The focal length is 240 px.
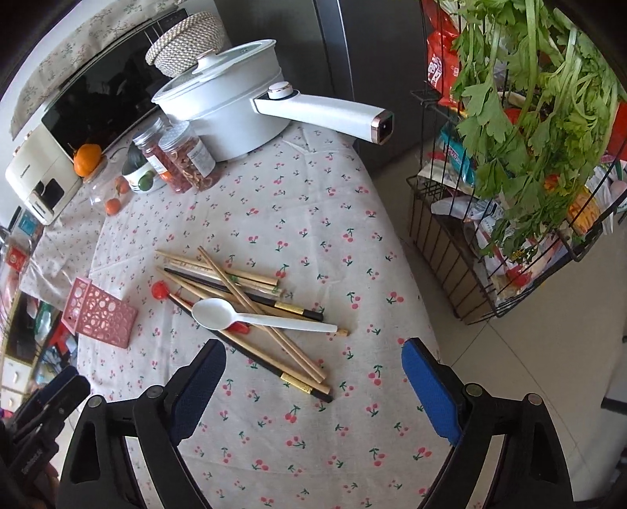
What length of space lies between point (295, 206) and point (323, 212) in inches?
1.68

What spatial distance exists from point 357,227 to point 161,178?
38.8cm

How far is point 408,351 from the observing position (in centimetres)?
10.4

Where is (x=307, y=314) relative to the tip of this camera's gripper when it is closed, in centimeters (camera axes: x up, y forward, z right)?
(-0.2, 10.8, -0.9)

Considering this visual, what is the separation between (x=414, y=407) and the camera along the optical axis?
0.588 feet

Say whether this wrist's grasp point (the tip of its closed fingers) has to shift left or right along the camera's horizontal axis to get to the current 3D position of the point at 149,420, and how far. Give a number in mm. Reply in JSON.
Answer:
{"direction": "left", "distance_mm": 53}

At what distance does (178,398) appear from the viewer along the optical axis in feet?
0.215

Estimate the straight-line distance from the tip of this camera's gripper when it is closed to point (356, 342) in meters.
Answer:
0.101

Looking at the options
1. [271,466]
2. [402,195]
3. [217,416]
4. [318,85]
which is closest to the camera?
[271,466]

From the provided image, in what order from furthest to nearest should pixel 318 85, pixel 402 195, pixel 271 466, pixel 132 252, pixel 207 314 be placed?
pixel 402 195
pixel 318 85
pixel 132 252
pixel 207 314
pixel 271 466

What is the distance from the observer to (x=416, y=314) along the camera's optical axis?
0.722 feet

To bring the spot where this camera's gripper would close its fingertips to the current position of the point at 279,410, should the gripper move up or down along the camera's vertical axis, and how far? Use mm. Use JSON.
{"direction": "down", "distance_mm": 92}

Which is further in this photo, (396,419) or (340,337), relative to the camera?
(340,337)

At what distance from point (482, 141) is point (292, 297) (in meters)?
0.223

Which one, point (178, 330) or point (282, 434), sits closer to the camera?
point (282, 434)

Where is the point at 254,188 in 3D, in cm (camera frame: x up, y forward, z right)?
(13.3, 34.1, -9.3)

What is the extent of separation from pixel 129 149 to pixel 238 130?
0.894 feet

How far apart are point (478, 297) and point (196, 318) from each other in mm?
413

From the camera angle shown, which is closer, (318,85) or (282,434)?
(282,434)

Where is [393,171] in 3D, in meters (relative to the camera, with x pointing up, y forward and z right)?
(0.336, 0.699, 0.252)

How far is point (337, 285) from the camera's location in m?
0.249

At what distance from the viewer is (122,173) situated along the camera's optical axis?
1.158 ft

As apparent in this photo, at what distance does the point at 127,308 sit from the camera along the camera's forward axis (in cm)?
27.5

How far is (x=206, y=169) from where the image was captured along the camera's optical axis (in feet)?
1.104

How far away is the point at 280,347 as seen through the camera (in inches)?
9.18

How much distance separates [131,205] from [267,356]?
0.477 m

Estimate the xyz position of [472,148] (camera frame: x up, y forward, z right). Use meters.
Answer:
(0.078, 0.109, 0.096)
